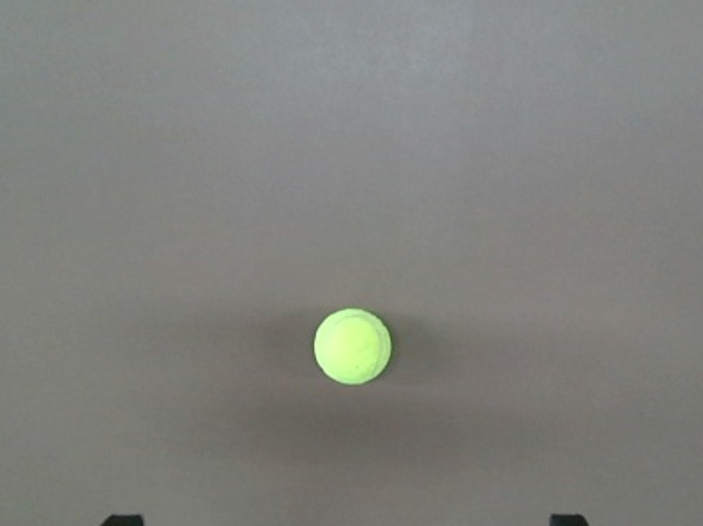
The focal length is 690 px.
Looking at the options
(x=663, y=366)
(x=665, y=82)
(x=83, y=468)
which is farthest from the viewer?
(x=83, y=468)

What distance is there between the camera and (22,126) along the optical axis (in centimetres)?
61.3

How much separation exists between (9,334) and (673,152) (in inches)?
24.41

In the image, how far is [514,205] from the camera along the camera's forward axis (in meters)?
0.595

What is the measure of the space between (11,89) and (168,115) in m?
0.138

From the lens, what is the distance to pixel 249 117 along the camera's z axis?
59.8 cm

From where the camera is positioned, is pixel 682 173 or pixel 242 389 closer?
pixel 682 173

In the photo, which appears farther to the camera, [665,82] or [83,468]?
[83,468]

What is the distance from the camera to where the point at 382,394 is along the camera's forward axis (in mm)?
634

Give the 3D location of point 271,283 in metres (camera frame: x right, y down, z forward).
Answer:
(-0.071, 0.018, 0.622)

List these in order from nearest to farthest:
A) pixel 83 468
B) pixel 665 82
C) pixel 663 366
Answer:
pixel 665 82
pixel 663 366
pixel 83 468

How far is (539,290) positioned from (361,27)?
0.907ft

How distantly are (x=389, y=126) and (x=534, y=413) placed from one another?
295 mm

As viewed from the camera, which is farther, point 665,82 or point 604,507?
point 604,507

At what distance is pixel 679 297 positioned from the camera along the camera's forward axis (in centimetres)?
59.8

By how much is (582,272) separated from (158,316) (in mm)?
386

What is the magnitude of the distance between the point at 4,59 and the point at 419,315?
42.3 centimetres

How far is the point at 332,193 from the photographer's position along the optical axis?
60.4cm

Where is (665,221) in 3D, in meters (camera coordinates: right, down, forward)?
(0.277, -0.037, 0.588)

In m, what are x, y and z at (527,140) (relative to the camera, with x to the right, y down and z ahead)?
(0.152, -0.106, 0.584)

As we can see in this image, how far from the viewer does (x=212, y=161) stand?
1.990ft

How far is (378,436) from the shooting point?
64.1 centimetres

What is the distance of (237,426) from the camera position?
649 millimetres
